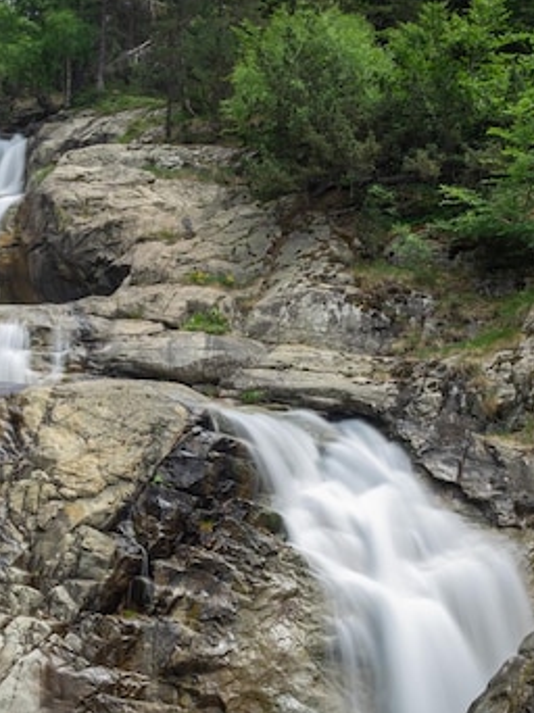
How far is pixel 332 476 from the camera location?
62.1 ft

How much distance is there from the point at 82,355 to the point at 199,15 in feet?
55.1

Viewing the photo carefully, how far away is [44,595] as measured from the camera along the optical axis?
51.8ft

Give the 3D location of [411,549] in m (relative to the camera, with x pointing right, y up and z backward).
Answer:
(2.52, -3.36, -17.66)

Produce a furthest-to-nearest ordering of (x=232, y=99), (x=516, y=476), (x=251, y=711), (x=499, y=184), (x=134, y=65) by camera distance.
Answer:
1. (x=134, y=65)
2. (x=232, y=99)
3. (x=499, y=184)
4. (x=516, y=476)
5. (x=251, y=711)

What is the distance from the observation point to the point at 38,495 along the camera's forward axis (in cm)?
1685

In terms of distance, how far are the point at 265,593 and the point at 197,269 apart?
40.5 feet

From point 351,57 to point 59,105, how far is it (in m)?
19.6

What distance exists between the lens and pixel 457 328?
2446 centimetres

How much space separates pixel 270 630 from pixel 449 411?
7328mm

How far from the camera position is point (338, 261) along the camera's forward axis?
86.1 ft

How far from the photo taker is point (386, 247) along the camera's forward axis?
26.6 meters

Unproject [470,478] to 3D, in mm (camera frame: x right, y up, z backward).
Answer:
(3842, -2318, -19397)

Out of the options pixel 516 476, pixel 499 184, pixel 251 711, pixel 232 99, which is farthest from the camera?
pixel 232 99

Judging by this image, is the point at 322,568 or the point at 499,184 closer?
the point at 322,568

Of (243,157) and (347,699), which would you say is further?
(243,157)

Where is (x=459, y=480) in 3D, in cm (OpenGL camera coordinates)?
(365, -236, -1941)

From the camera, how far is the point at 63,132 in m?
38.7

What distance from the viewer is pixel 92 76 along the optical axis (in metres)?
45.4

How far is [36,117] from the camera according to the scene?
43677 mm

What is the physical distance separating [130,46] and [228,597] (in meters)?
35.2

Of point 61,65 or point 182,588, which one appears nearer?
point 182,588

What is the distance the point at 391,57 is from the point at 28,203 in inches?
433
